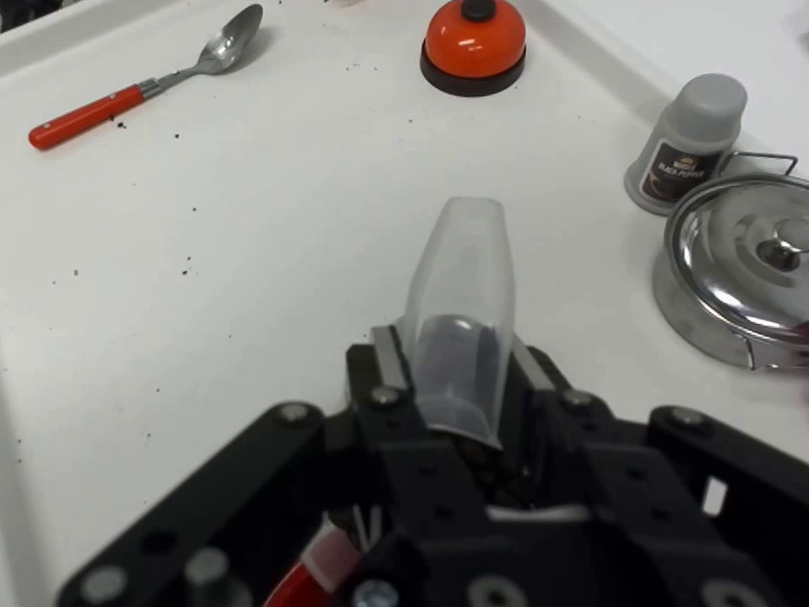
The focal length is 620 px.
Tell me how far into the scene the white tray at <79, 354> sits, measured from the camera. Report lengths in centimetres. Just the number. 36.1
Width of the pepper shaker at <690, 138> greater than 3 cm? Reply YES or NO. YES
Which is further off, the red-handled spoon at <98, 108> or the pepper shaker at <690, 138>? red-handled spoon
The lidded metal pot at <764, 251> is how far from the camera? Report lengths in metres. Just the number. 0.292
